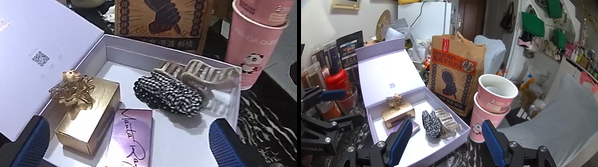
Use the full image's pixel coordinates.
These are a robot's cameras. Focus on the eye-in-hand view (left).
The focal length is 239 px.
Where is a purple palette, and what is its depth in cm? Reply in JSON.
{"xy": [130, 143], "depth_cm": 27.5}
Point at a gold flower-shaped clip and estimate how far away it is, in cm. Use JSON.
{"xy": [74, 91], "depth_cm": 29.0}
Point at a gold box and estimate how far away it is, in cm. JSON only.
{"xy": [89, 122], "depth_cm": 27.4}
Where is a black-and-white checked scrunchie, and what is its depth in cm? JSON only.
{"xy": [167, 97], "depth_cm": 30.1}
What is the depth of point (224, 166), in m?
0.09
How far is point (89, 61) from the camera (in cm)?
35.3
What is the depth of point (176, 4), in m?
0.35
